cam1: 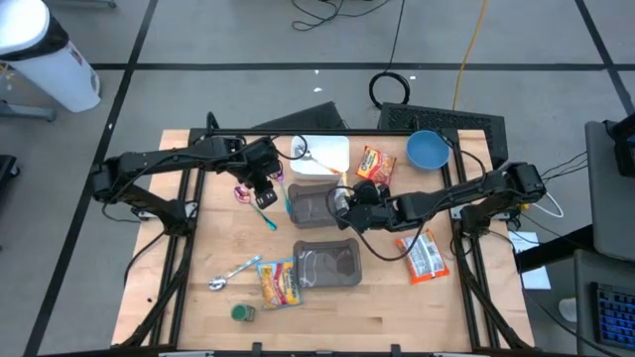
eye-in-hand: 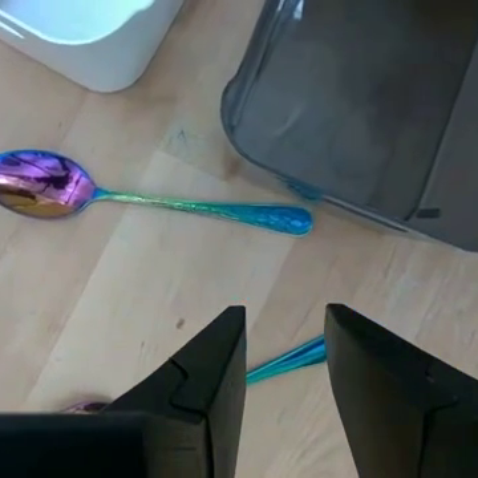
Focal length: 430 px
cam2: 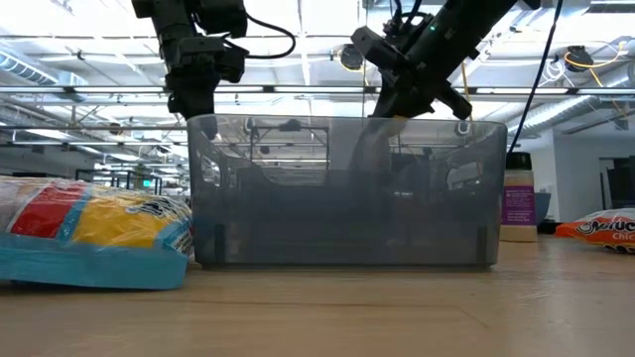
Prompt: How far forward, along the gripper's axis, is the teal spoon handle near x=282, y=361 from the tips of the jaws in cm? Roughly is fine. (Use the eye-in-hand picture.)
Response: 11 cm.

